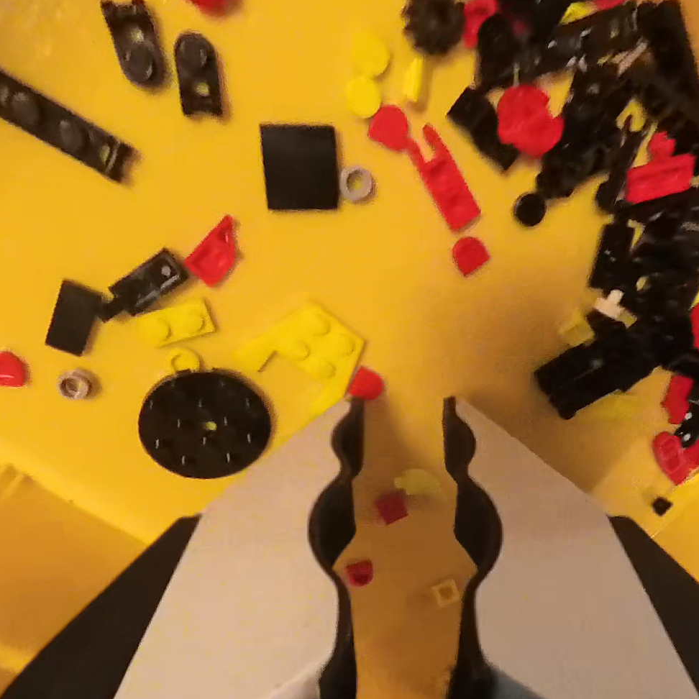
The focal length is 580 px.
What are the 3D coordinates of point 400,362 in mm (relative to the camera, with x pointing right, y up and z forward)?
(15, -5, 161)

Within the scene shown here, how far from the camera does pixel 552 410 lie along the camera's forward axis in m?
0.17

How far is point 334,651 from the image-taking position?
6.7cm

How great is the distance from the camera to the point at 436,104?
144 mm

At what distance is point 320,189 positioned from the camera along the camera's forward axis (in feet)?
0.47

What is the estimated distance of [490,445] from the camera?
0.360ft

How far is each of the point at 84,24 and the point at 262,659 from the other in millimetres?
123

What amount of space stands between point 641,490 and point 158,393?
16.0 cm

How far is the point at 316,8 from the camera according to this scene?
0.14m

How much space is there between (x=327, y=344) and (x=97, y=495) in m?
0.07

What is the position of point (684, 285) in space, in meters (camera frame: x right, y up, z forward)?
(0.095, 0.017, 0.160)

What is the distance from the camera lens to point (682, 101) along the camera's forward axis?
14.1cm

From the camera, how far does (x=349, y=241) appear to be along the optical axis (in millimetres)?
150

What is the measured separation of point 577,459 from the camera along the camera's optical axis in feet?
0.59

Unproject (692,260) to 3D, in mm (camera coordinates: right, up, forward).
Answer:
(92, 22, 152)
